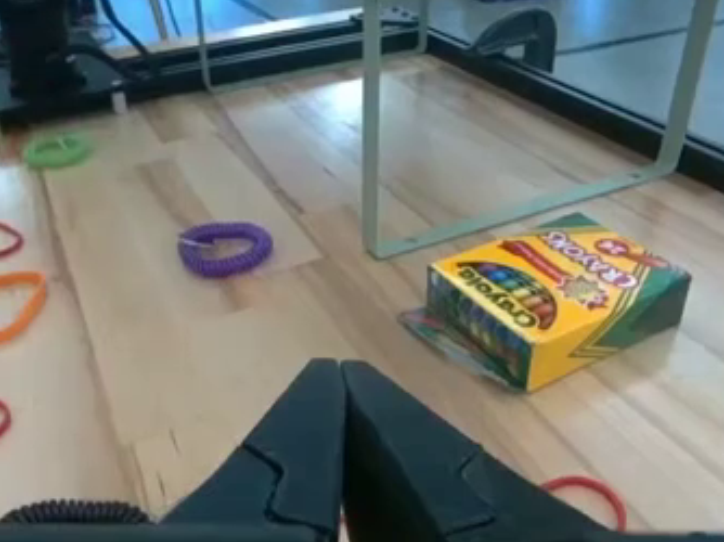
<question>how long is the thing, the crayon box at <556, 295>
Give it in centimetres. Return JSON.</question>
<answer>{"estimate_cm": 10.7}</answer>
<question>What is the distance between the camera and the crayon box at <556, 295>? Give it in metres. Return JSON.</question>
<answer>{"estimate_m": 0.313}</answer>
